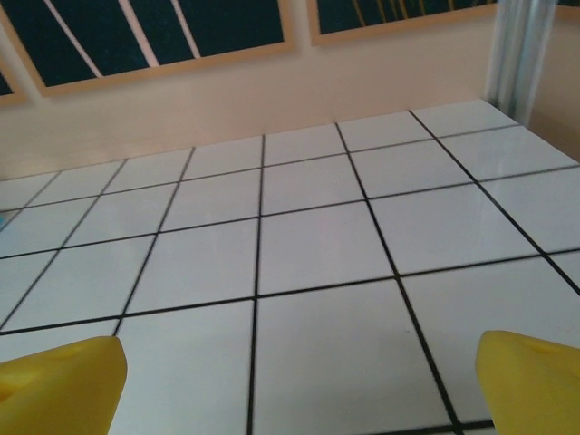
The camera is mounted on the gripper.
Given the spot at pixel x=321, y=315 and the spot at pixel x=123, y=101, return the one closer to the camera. The nearer one is the spot at pixel x=321, y=315.
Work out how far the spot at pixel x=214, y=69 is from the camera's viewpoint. The depth is 44.4 centimeters.
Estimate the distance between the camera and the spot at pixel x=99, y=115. The camera is 47.2 centimeters from the spot at pixel x=99, y=115.
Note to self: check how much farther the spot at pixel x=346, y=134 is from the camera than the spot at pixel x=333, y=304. Approximately 21.4 centimeters.
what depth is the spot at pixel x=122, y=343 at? The camera is 23.9 centimeters from the spot at pixel x=122, y=343.
